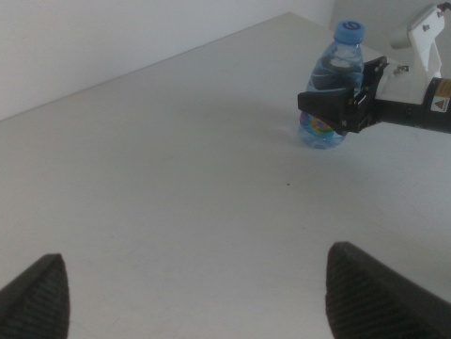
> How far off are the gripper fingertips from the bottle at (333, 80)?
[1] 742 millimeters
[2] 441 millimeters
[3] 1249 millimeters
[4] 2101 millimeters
[2] 441 millimeters
